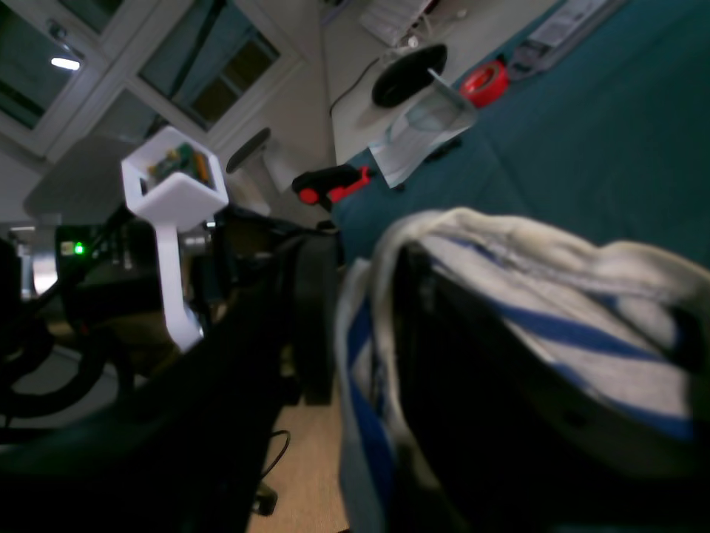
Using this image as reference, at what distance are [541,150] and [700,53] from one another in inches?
3.92

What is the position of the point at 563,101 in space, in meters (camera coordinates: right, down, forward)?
(0.147, -0.116, 0.283)

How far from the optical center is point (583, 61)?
0.29 metres

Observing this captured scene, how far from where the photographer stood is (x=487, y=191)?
292 millimetres

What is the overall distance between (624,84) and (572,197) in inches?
3.34

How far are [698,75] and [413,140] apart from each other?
204 mm

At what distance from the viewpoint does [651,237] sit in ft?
0.68

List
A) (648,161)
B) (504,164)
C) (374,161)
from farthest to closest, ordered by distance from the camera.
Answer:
(374,161) > (504,164) > (648,161)

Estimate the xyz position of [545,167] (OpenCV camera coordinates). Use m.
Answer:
(0.128, -0.066, 0.269)

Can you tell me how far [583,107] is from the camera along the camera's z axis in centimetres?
26.9

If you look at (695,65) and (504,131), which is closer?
(695,65)

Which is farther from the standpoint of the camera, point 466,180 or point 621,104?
point 466,180

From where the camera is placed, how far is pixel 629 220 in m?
0.22

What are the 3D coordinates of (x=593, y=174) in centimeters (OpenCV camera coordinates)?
(14.6, -5.6, 24.4)

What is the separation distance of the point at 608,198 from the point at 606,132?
49 millimetres

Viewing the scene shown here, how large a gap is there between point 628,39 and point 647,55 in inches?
0.98

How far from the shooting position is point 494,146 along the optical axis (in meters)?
0.31

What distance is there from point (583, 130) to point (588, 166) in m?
0.03

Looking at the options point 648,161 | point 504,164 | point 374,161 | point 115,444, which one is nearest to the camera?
point 115,444

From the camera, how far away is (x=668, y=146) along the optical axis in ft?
0.73

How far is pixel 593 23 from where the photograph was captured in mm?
300

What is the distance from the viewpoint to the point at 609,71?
10.58 inches

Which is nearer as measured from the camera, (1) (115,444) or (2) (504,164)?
(1) (115,444)
